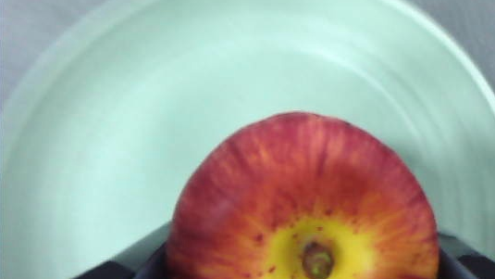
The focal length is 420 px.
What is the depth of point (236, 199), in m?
0.09
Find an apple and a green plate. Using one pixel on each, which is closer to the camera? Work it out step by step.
Apple: pixel (303, 229), depth ≈ 9.0 cm
Green plate: pixel (210, 48), depth ≈ 19.8 cm
Comparison: 9.0 < 19.8
Answer: apple
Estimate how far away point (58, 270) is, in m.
0.17
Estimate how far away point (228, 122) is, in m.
0.19
